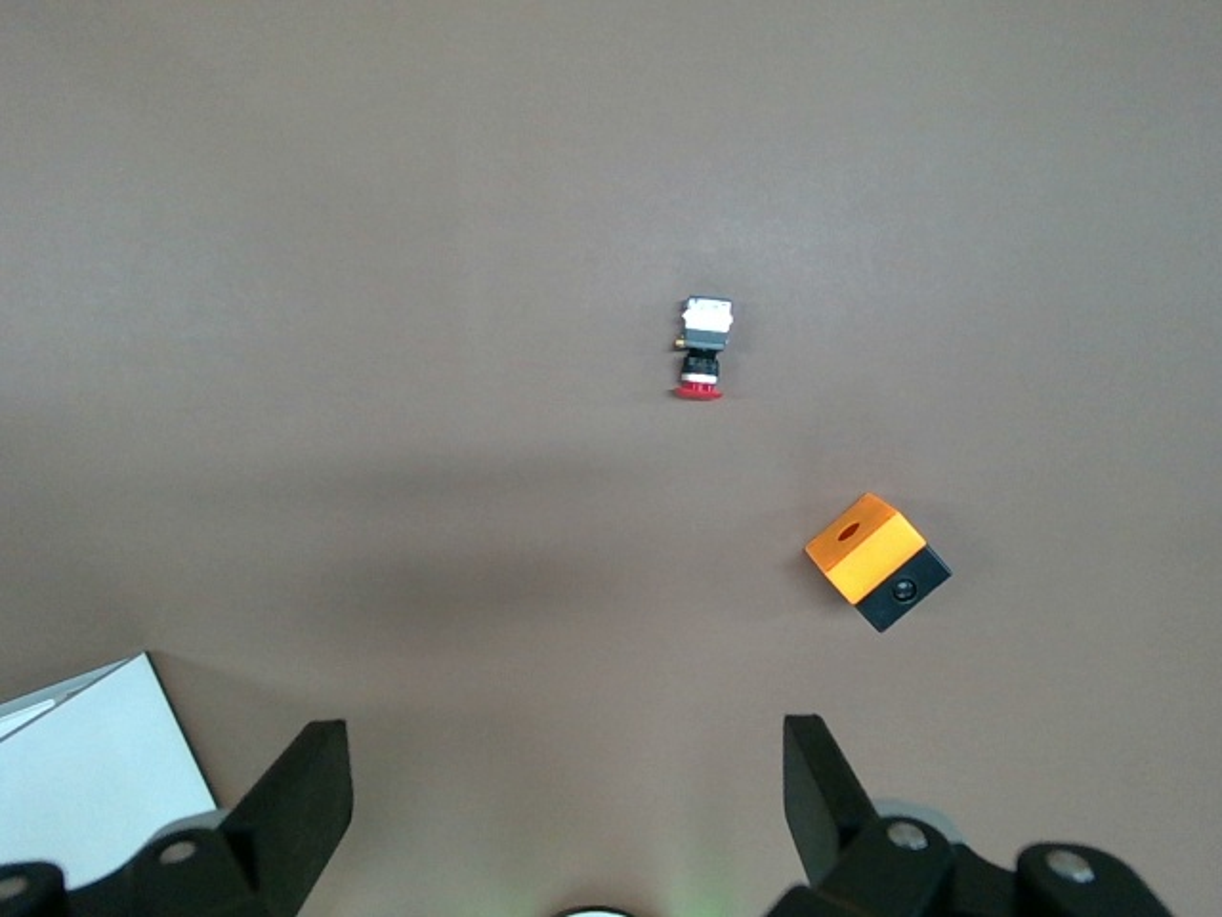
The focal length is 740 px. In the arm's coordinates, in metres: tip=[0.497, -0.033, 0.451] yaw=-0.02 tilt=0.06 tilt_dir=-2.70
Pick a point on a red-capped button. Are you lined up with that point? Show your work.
Red-capped button: at (701, 354)
Spot straight below the gripper: (627, 455)
Gap right in the image: about 0.059 m
Gap up in the image: about 0.081 m
Image right, in the arm's axes = (cos(yaw), sin(yaw)) = (cos(-0.02), sin(-0.02)) = (1.000, -0.020)
Image up, in the arm's axes = (-sin(yaw), cos(yaw)) = (0.020, 1.000)
Move = gap right * image right + gap up * image up = 0.059 * (1.000, -0.020) + 0.081 * (0.020, 1.000) = (0.061, 0.080) m
Goal = tip + move = (0.497, -0.033) + (0.061, 0.080) = (0.558, 0.047) m
Distance to move = sqrt(0.061^2 + 0.080^2) = 0.101 m
Lined up (within 0.02 m)? 0.101 >= 0.02, so no
